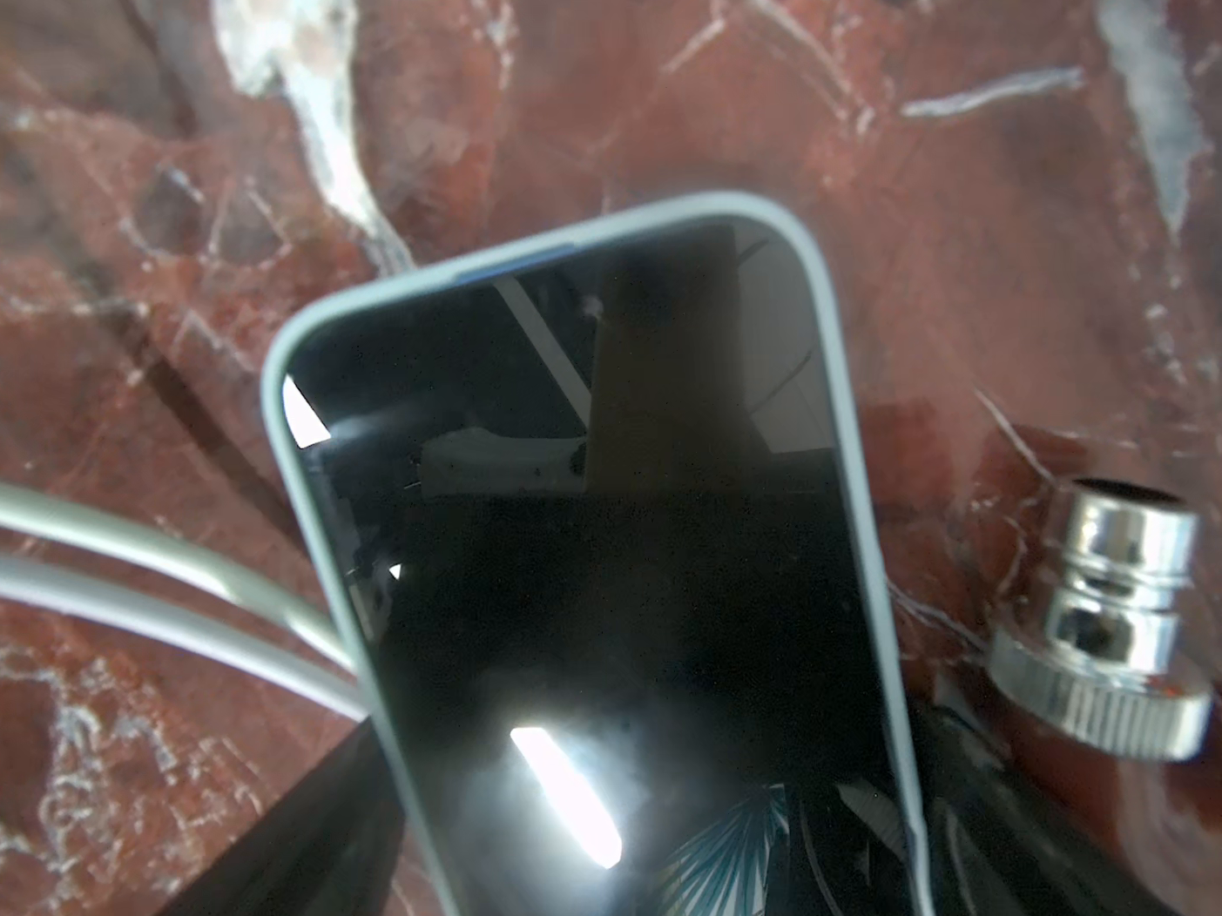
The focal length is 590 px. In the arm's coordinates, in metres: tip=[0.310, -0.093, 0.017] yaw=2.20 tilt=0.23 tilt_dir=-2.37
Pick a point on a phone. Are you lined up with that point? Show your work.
Phone: at (590, 469)
Spot straight below the gripper: (656, 731)
Error right in the image ≈ -0.009 m
Error up in the image ≈ 0.044 m
Image right, in the arm's axes = (cos(yaw), sin(yaw)) = (cos(2.20), sin(2.20)) = (-0.589, 0.808)
Image up, in the arm's axes = (-sin(yaw), cos(yaw)) = (-0.808, -0.589)
Move = error right × image right + error up × image up = -0.009 × (-0.589, 0.808) + 0.044 × (-0.808, -0.589) = (-0.030, -0.033) m
Goal = tip + move = (0.310, -0.093) + (-0.030, -0.033) = (0.280, -0.126) m
Length of the move = √((-0.030)² + (-0.033)²) = 0.045 m
Lined up (within 0.02 m)? 0.045 ≥ 0.02, so no
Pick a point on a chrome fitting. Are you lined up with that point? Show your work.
Chrome fitting: at (1116, 632)
Spot straight below the gripper: (656, 731)
Error right in the image ≈ 0.057 m
Error up in the image ≈ 0.028 m
Image right, in the arm's axes = (cos(yaw), sin(yaw)) = (cos(2.20), sin(2.20)) = (-0.589, 0.808)
Image up, in the arm's axes = (-sin(yaw), cos(yaw)) = (-0.808, -0.589)
Move = error right × image right + error up × image up = 0.057 × (-0.589, 0.808) + 0.028 × (-0.808, -0.589) = (-0.056, 0.030) m
Goal = tip + move = (0.310, -0.093) + (-0.056, 0.030) = (0.254, -0.063) m
Length of the move = √((-0.056)² + 0.030²) = 0.064 m
Lined up (within 0.02 m)? 0.064 ≥ 0.02, so no
